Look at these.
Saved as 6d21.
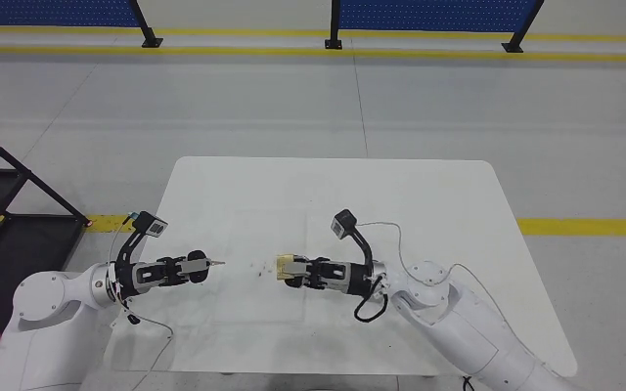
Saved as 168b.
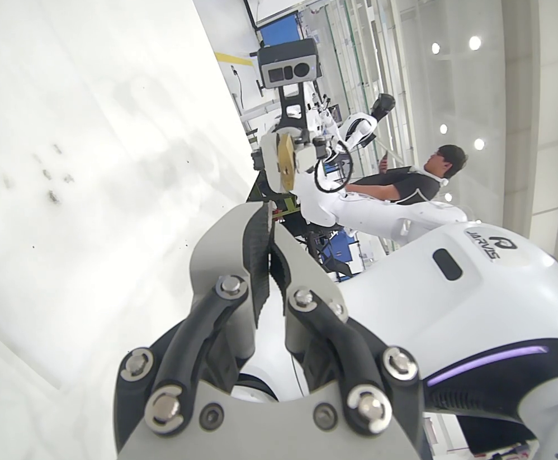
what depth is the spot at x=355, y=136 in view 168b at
262.5 centimeters

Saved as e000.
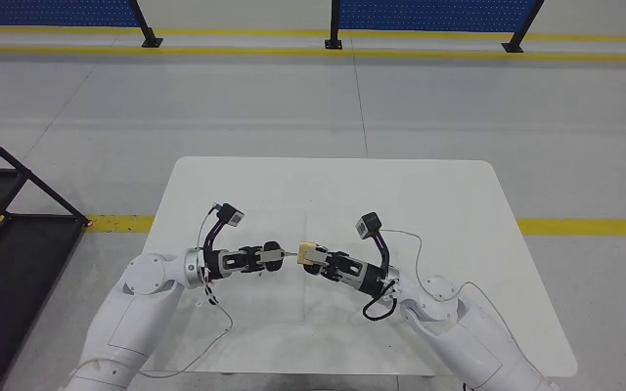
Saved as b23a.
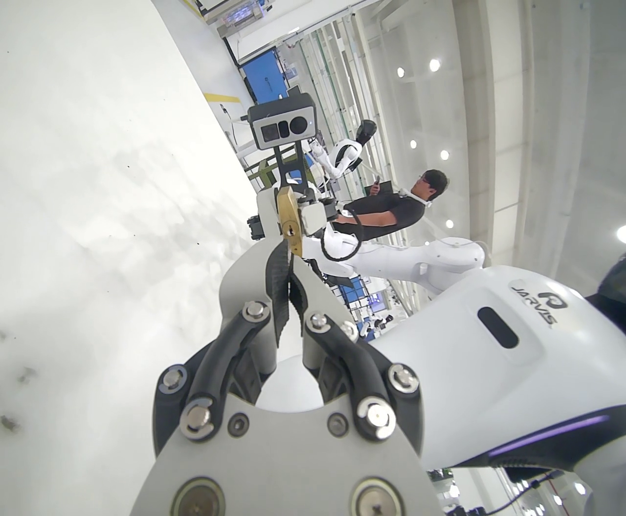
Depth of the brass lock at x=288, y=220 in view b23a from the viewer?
15.4 centimeters

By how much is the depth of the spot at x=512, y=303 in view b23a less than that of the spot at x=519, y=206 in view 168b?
384.1 centimeters

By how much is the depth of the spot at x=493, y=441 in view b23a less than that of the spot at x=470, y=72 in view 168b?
380.3 centimeters

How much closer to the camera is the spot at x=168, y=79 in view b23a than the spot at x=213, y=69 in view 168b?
26.1 centimeters

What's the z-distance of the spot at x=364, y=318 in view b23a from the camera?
529.9 centimeters

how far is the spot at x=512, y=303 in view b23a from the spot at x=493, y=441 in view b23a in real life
18.3 centimeters

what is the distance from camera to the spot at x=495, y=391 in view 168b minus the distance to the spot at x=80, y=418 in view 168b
13.2 centimeters

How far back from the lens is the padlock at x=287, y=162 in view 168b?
23.3 centimeters

